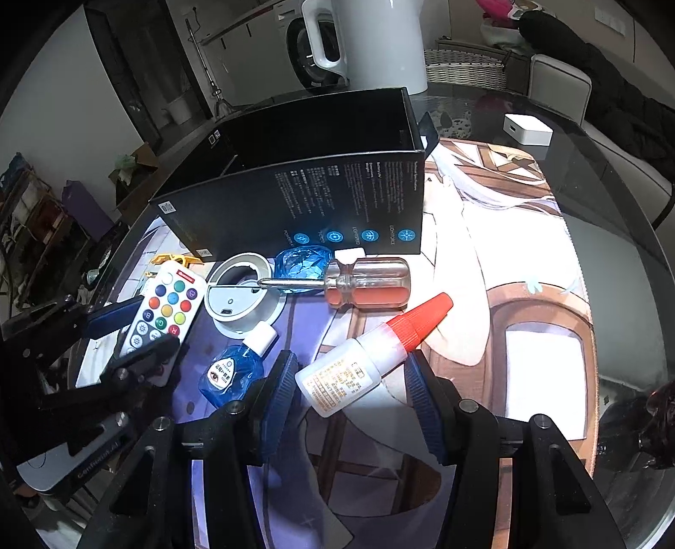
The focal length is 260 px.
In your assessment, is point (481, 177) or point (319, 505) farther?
point (481, 177)

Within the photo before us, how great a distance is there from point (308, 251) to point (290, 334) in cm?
5.1

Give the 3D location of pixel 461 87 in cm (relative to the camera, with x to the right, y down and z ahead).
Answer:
(22.5, -35.9, 36.0)

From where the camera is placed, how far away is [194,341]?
0.514 ft

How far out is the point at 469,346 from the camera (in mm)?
120

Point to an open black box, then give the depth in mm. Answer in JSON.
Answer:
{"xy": [313, 176], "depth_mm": 120}

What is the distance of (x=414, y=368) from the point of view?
96 millimetres

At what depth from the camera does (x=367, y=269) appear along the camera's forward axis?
0.13 metres

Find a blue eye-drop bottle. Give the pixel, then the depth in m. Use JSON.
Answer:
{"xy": [236, 364], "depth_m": 0.124}

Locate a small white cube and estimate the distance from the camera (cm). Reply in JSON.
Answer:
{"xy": [529, 129], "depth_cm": 20.7}

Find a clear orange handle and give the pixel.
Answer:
(364, 283)

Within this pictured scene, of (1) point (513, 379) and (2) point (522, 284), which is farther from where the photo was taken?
(2) point (522, 284)

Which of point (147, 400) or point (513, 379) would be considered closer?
point (513, 379)

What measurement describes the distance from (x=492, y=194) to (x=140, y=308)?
273mm

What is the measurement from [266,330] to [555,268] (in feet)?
0.62

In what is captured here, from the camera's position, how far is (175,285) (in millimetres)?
157

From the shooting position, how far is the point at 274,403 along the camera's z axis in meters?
0.08

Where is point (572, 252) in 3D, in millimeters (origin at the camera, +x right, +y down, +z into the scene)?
(171, -20, 134)

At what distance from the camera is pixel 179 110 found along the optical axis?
2.39 m

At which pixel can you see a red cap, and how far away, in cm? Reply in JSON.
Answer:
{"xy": [422, 321], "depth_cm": 11.9}

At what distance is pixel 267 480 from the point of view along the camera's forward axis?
0.10m

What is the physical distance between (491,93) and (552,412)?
0.52m
